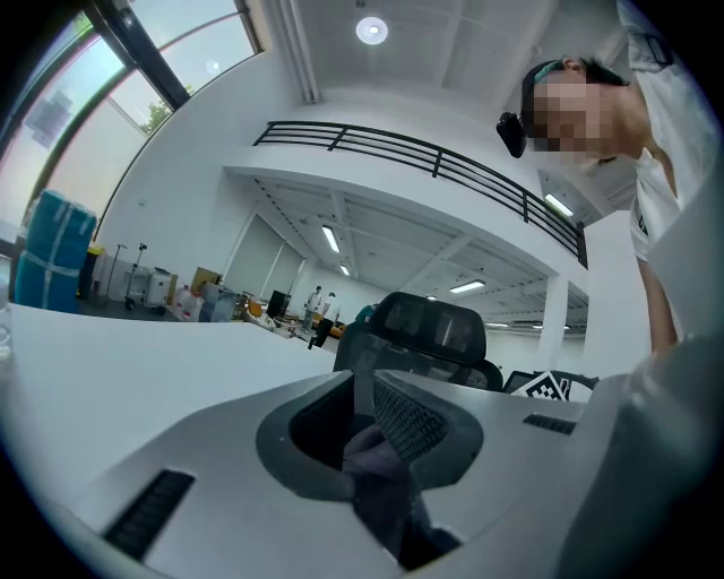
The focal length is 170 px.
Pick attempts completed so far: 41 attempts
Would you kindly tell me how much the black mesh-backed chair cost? I'm afraid the photo can't show what the chair cost.
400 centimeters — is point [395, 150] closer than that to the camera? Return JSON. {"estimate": true}
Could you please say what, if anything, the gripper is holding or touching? A dark, purplish-grey, soft-looking item
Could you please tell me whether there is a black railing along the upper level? Yes, a black railing runs along the upper level.
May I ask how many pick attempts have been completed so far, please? 41 attempts
